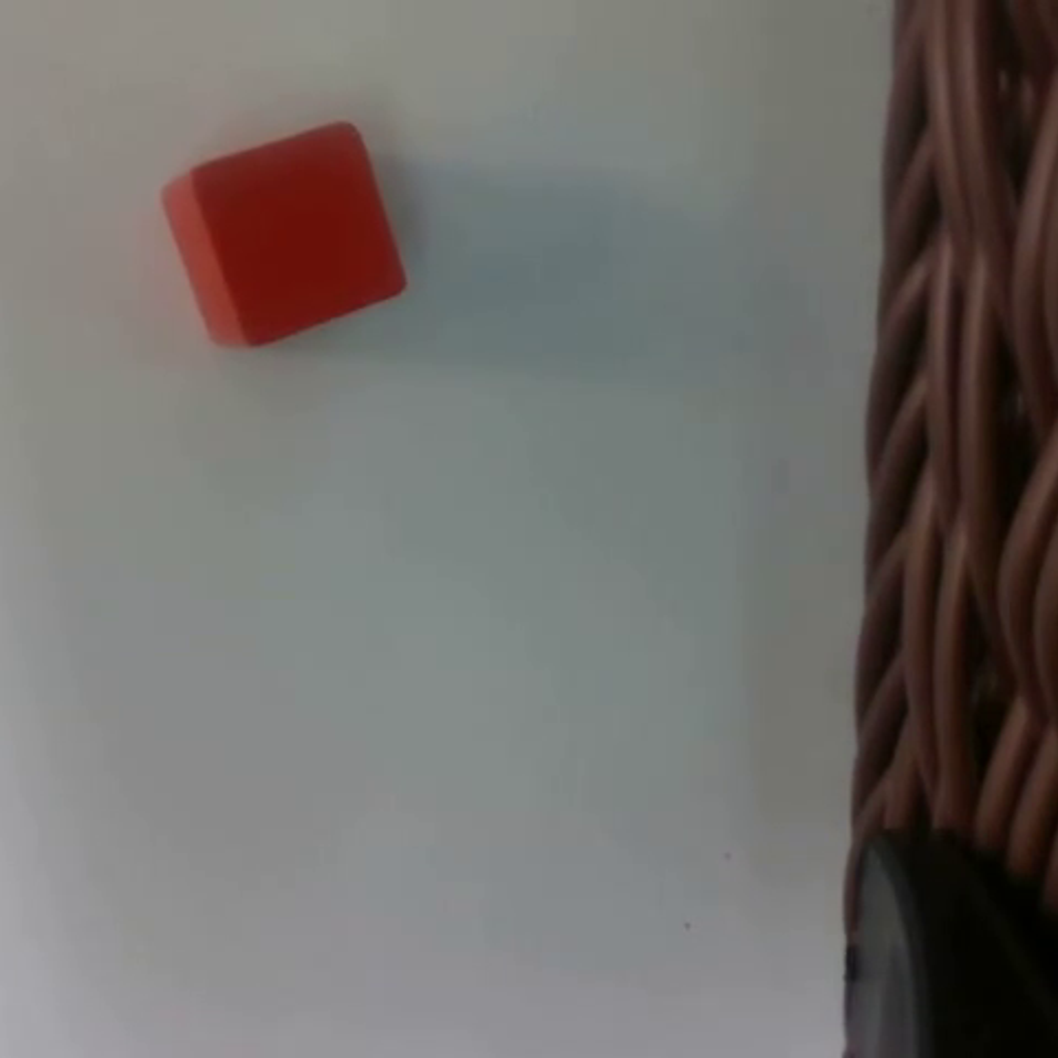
Quick one: is the small red block under 0.02m wide? Return JSON.
Answer: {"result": false}
Find the distance between the small red block and the camera. Measure in m. Return JSON.
Answer: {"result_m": 0.218}
